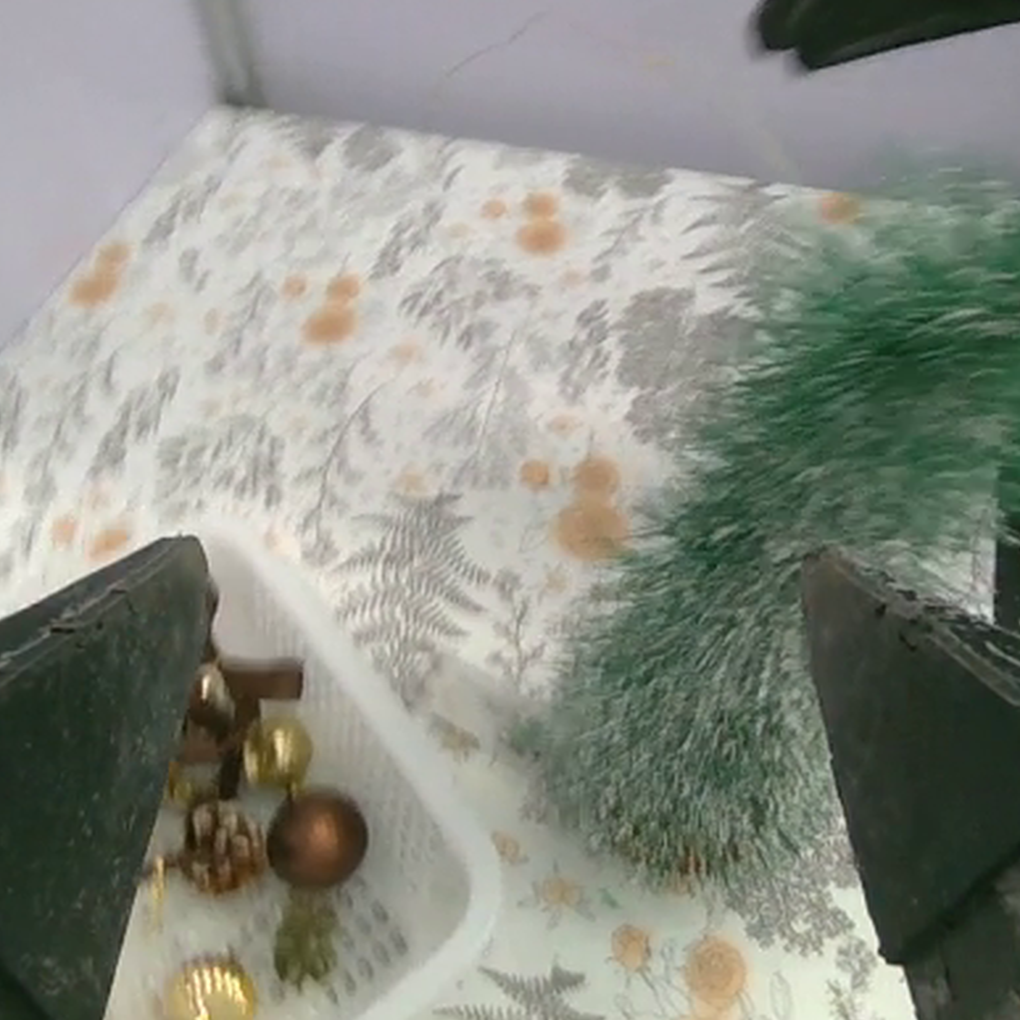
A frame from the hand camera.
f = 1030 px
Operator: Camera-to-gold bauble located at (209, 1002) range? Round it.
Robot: Roughly 44 centimeters.
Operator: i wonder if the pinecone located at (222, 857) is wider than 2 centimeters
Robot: Yes.
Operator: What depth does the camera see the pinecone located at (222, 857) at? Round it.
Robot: Roughly 47 centimeters.
